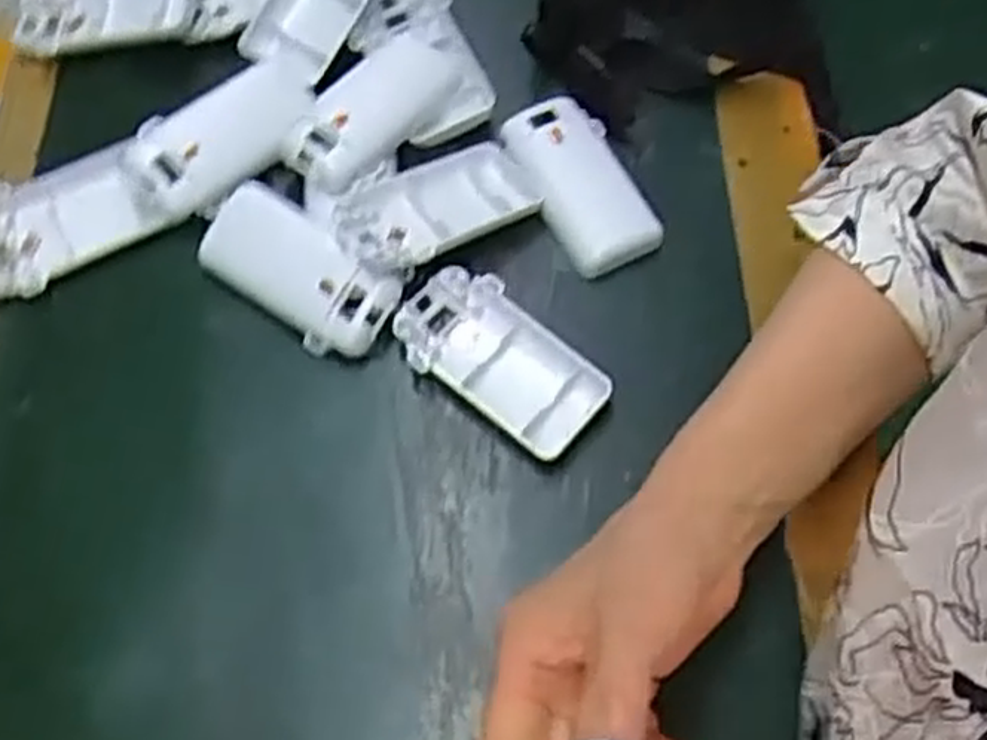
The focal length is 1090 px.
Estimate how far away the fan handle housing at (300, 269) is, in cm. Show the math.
Opposite edges: (213, 218), (381, 330)
Real size: about 8.9 cm
Apparent size = sqrt((381 - 213)^2 + (330 - 218)^2) = 202 px
Distance from the camera = focal length * real size / apparent size = 1090 * 8.9 / 202 = 48.0 cm
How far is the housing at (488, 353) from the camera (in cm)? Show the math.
Opposite edges: (419, 290), (582, 432)
Real size: about 9.5 cm
Apparent size = sqrt((582 - 419)^2 + (432 - 290)^2) = 216 px
Distance from the camera = focal length * real size / apparent size = 1090 * 9.5 / 216 = 47.9 cm
